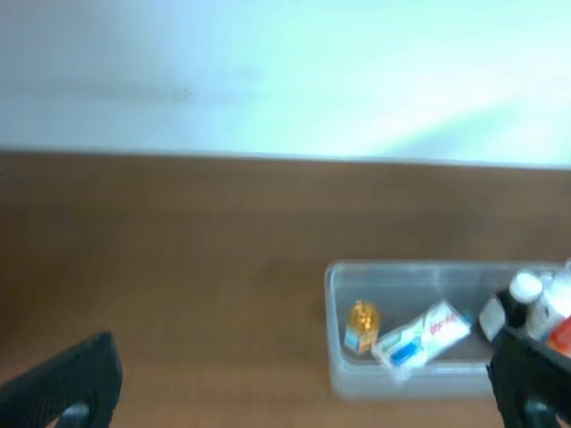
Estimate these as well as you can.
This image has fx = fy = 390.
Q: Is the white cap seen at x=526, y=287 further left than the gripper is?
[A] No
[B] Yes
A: [A] No
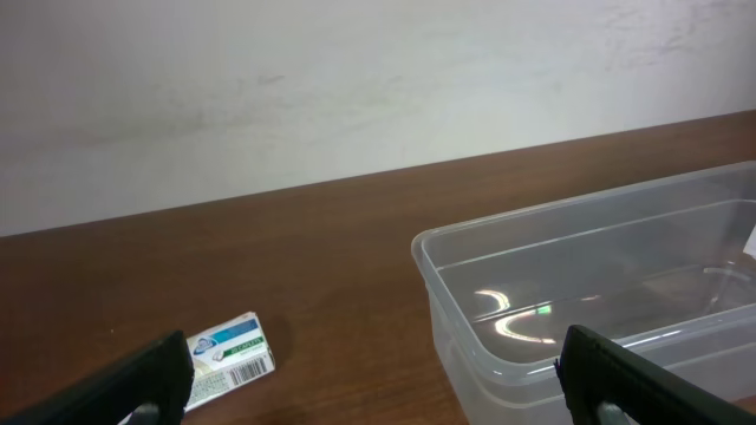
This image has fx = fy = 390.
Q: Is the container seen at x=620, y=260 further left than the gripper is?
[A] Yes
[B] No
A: [B] No
